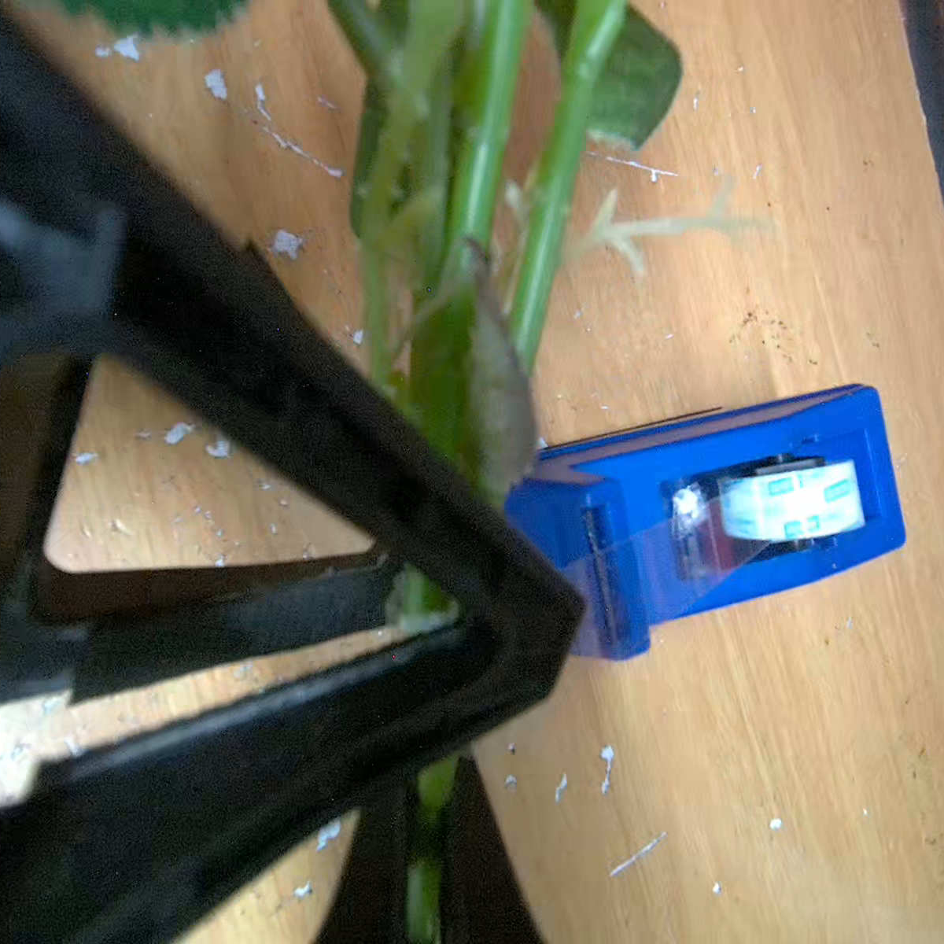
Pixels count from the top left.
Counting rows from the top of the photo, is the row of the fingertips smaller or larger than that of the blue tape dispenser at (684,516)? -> Larger
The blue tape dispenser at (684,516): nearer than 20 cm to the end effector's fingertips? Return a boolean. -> True
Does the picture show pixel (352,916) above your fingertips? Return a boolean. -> False
